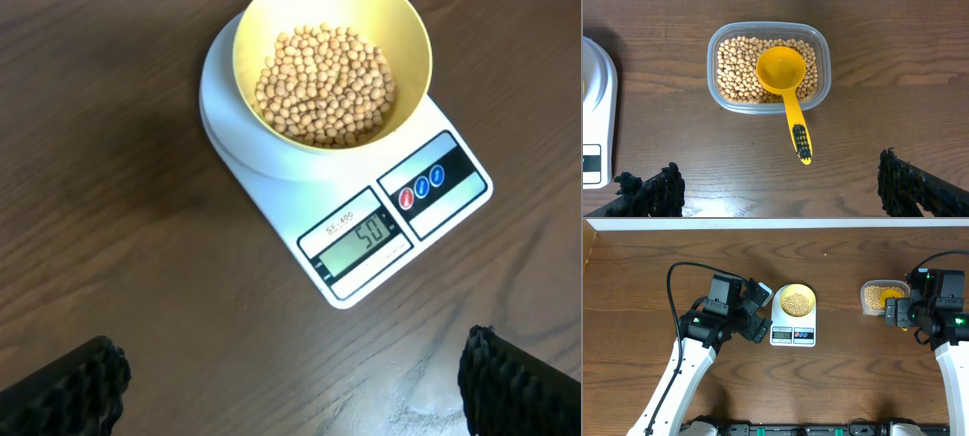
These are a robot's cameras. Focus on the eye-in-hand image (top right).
### Is point (600, 113) in excess of 20cm from the lens? (yes/no)
Yes

### How far away from the viewer does point (609, 103) sit? In cm, please.
27.6cm

### What distance is there between the yellow scoop at (785, 84) and point (957, 165)? In cm, please.
34.5cm

### Guess how far the yellow scoop at (785, 84) is from the lens. In cm, please.
26.1cm

### Quick check: how far is point (609, 103) from point (914, 22)? In cm, please.
53.5cm

### How far does point (957, 165) lie from the point of view of this shot? In cm, please.
34.3cm

### How far from the camera would you say point (735, 80) is? In cm, please.
26.9cm

### how far apart point (859, 118) and point (600, 113)
In cm, please.
39.5cm

